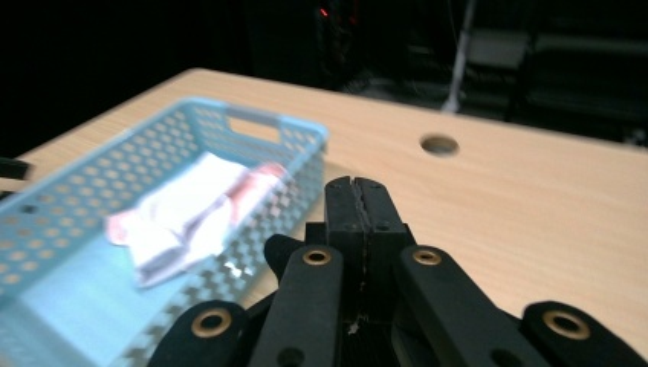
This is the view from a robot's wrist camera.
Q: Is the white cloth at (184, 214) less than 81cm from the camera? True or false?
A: True.
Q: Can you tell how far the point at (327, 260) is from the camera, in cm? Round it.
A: It's 7cm away.
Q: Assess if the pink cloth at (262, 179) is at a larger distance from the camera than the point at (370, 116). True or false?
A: False.
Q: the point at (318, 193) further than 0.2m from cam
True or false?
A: True.
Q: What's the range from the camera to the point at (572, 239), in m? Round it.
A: 0.32m from the camera.
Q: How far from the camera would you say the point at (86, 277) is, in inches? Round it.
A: Its depth is about 12in.
